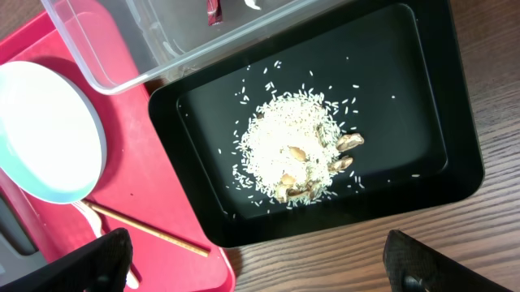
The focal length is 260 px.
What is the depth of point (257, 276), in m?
0.342
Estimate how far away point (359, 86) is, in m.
0.250
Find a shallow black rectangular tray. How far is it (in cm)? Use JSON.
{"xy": [204, 219], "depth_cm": 29.5}
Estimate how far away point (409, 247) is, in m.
0.080
